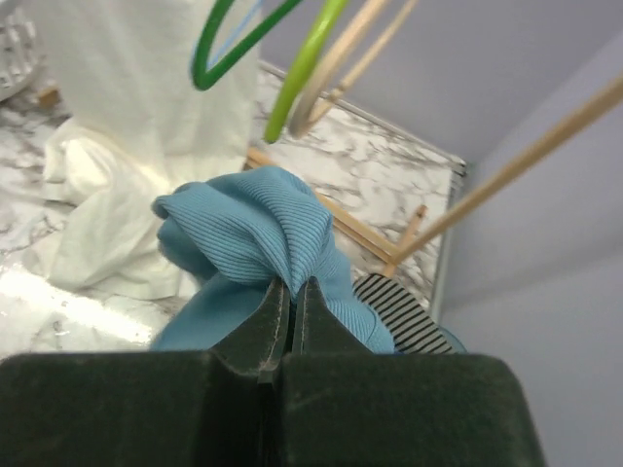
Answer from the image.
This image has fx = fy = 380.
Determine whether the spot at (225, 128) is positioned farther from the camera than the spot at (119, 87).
Yes
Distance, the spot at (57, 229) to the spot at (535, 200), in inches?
Approx. 27.4 inches
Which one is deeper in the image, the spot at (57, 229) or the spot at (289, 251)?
The spot at (57, 229)
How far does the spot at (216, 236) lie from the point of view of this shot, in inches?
Approx. 5.5 inches
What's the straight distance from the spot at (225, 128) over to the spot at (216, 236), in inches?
Approx. 19.6 inches
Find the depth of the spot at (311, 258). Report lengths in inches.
Approx. 5.3 inches
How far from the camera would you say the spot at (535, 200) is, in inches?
Approx. 22.9 inches
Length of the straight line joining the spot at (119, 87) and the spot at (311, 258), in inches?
Approx. 16.8 inches
